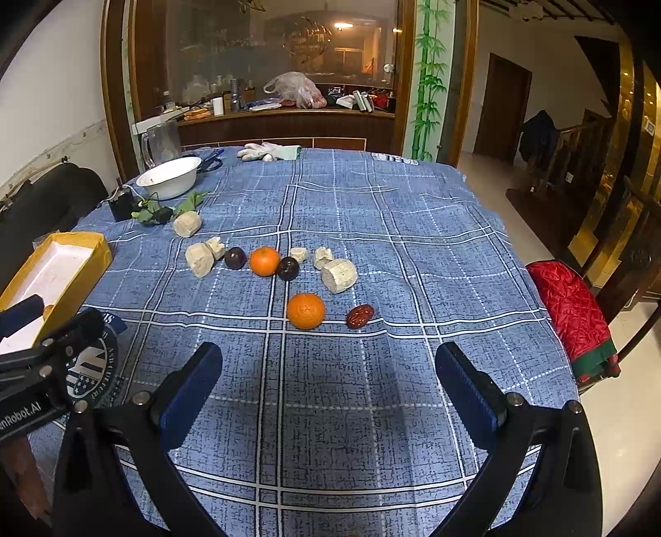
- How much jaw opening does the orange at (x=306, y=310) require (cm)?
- about 3.5 centimeters
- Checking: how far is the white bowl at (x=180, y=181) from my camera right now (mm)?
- about 415 millimeters
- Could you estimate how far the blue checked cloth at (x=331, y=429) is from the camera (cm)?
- about 16.6 centimeters
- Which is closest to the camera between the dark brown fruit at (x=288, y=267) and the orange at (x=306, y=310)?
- the orange
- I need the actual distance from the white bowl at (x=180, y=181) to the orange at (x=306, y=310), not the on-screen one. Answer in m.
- about 0.391 meters
